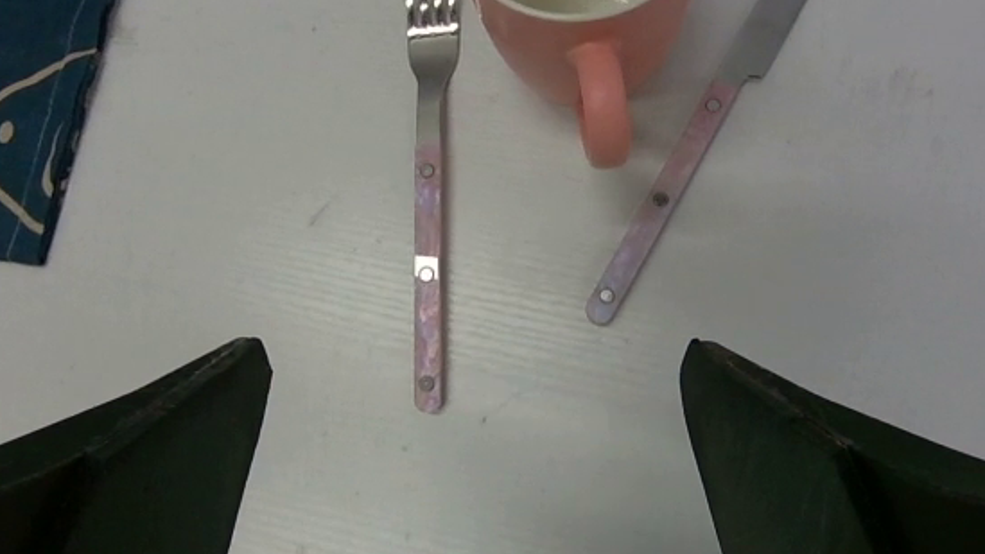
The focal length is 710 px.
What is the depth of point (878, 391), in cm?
26.7
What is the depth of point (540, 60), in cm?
23.9
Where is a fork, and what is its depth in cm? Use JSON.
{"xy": [433, 6], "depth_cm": 32.9}
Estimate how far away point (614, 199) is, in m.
0.299
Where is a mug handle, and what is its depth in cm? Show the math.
Pixel: (605, 119)
Edges: (591, 41), (612, 165)
Apparent span = √((612 − 591)² + (165 − 41)²) = 126 px
True span ≈ 3.9 cm
Distance = focal length × true span ÷ apparent span = 710 × 3.9 ÷ 126 = 22.0 cm
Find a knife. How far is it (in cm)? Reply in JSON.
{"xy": [765, 33], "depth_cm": 29.8}
